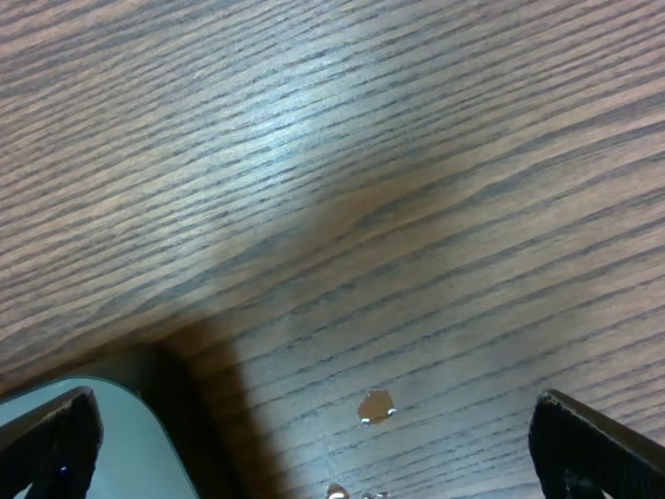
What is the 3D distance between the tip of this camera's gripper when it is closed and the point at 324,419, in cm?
8.5

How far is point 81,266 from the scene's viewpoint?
0.544 ft

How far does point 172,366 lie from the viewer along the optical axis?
0.165 m

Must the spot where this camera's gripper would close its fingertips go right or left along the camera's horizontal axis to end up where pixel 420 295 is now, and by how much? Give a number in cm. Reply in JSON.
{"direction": "right", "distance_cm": 3.6}

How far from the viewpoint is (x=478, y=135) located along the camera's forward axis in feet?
0.506

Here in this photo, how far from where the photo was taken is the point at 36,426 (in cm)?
7.2

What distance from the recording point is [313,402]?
173 millimetres

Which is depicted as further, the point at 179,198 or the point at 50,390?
the point at 179,198

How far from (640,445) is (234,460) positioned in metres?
0.148

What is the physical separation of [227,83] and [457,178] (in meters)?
0.086

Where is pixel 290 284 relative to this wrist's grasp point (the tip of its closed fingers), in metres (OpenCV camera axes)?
(-0.011, -0.021, 0.070)

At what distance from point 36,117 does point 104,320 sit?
0.258 feet

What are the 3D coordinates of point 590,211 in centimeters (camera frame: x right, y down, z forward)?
(8.9, -1.3, 15.8)

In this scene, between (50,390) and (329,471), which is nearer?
(50,390)

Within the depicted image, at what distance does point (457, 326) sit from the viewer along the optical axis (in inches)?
6.54

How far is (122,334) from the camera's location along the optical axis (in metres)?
0.170

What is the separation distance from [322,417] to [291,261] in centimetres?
6.3

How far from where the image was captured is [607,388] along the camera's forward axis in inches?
6.64

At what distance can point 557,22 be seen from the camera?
147mm

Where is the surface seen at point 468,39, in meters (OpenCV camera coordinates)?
(0.045, -0.069, 0.149)

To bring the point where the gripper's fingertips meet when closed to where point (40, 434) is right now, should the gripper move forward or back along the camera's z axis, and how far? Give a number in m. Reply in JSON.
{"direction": "back", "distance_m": 0.021}

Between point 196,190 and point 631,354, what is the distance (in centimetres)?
16.8

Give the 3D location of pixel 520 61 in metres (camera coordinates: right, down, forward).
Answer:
(0.062, -0.062, 0.150)

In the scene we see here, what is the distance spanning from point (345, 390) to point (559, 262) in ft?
0.295

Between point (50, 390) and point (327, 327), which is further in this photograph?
point (327, 327)
